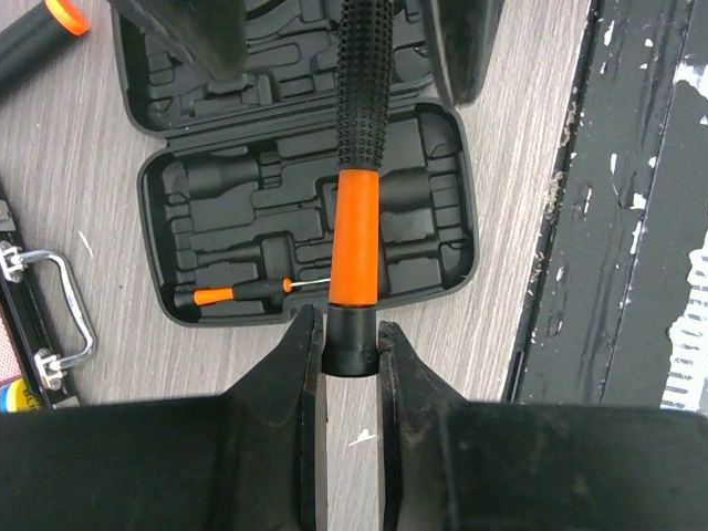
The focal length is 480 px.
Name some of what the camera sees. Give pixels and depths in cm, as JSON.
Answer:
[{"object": "small orange-and-black precision screwdriver", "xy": [252, 290], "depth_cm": 37.3}, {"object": "large orange-and-black screwdriver", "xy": [356, 221], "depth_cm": 11.1}]

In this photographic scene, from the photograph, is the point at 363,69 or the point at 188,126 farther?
the point at 188,126

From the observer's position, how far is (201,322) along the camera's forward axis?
0.374m

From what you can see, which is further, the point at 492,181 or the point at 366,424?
the point at 366,424

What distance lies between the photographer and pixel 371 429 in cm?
39.1

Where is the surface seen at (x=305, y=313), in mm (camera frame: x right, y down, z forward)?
(-13, 13, 135)

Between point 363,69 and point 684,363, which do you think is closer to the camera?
point 363,69

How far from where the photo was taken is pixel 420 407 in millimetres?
75

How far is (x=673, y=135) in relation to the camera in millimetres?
339

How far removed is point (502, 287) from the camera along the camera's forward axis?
1.207 ft

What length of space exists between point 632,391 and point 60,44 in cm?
53.5

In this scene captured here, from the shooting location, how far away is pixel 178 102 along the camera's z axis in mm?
394

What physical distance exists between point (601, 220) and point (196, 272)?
0.314 meters

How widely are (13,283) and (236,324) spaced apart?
0.200 m

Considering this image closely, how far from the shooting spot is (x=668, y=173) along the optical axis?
0.341 metres

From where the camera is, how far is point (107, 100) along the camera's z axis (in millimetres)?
414

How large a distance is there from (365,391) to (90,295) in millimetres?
257

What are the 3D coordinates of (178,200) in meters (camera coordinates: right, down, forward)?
(-0.145, -0.054, 0.400)
